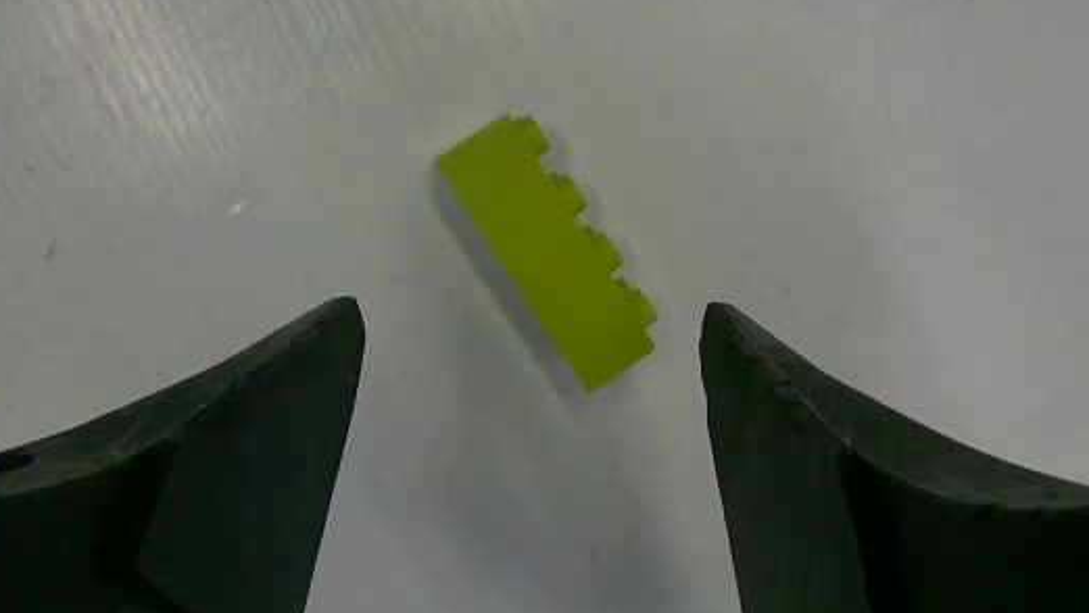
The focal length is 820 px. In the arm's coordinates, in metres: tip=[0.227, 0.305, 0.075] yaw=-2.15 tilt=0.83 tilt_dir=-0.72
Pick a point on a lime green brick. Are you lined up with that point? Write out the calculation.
Lime green brick: pixel (547, 253)
Spot straight below the gripper: (513, 292)
Gap right in the picture ≈ 0.008 m
Gap up in the picture ≈ 0.009 m
Picture right, in the arm's axes = (cos(yaw), sin(yaw)) = (cos(-2.15), sin(-2.15)) = (-0.547, -0.837)
Picture up, in the arm's axes = (-sin(yaw), cos(yaw)) = (0.837, -0.547)
Move = gap right × picture right + gap up × picture up = 0.008 × (-0.547, -0.837) + 0.009 × (0.837, -0.547) = (0.003, -0.012) m
Goal = tip + move = (0.227, 0.305) + (0.003, -0.012) = (0.230, 0.293) m
Distance to move = √(0.003² + (-0.012)²) = 0.012 m
Lined up (within 0.02 m)? 0.012 < 0.02, so yes
